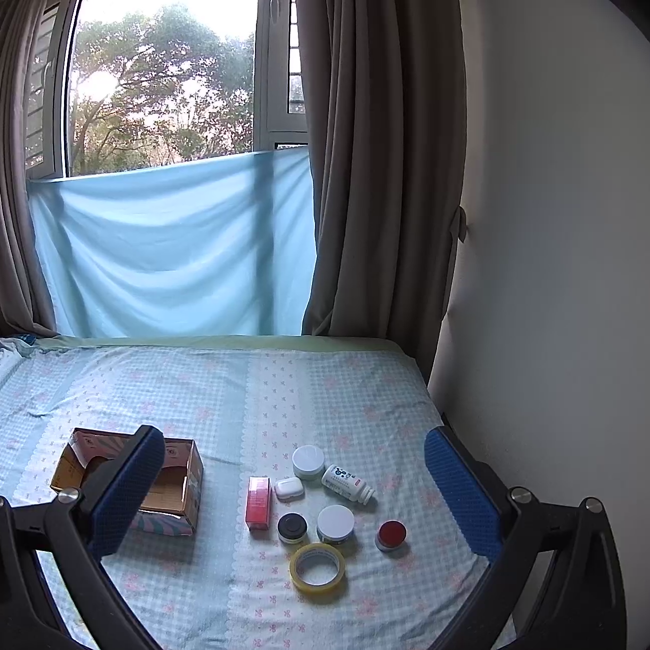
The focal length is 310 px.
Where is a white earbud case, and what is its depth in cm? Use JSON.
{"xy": [289, 489], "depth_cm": 58.2}
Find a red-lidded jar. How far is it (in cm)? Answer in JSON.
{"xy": [391, 535], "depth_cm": 46.0}
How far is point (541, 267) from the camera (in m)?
0.52
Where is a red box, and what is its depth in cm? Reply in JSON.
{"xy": [259, 503], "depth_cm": 52.9}
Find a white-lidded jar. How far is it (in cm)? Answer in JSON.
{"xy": [308, 461], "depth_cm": 61.5}
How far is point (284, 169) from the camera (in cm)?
96.3
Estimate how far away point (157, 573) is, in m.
0.41
